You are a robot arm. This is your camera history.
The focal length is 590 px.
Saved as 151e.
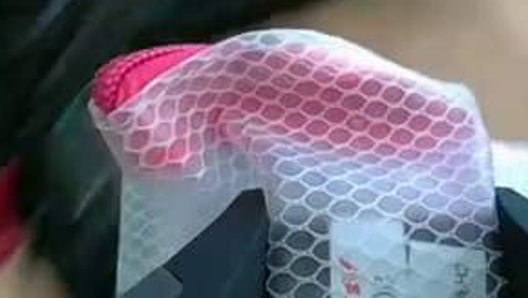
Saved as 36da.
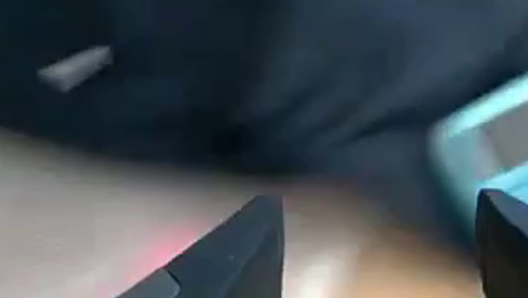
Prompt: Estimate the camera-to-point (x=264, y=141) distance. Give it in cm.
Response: 29.7

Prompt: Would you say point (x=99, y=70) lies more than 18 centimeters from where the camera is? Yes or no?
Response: yes

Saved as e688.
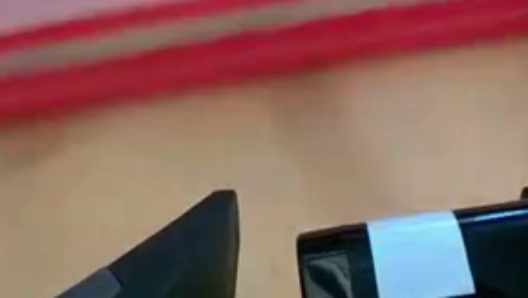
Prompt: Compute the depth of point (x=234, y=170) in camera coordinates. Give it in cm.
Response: 16.2

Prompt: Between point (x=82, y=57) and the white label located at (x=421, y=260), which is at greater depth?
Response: point (x=82, y=57)

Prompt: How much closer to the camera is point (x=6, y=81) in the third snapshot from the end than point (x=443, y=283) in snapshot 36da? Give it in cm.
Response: 9.8

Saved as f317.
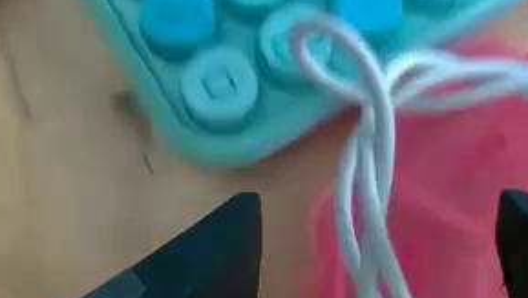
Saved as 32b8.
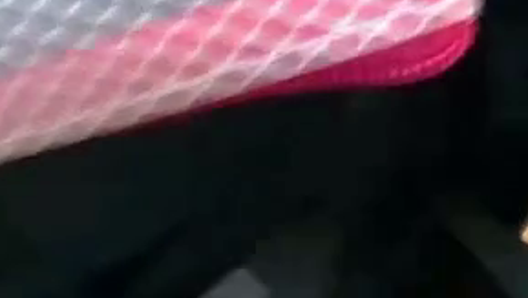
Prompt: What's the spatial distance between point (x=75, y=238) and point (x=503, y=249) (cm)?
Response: 11.2

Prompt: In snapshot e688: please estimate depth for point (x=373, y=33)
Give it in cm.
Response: 17.0

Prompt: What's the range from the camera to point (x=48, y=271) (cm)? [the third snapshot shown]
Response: 15.9

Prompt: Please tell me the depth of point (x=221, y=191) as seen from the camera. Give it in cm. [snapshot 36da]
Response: 35.1

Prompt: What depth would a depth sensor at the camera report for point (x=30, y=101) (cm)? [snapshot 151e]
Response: 21.2

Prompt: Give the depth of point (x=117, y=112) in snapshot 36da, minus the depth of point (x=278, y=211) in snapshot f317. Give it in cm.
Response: 19.1

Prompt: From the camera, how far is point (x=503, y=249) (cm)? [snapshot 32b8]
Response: 7.8

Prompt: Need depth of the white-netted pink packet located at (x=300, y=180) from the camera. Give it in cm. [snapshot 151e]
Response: 10.0

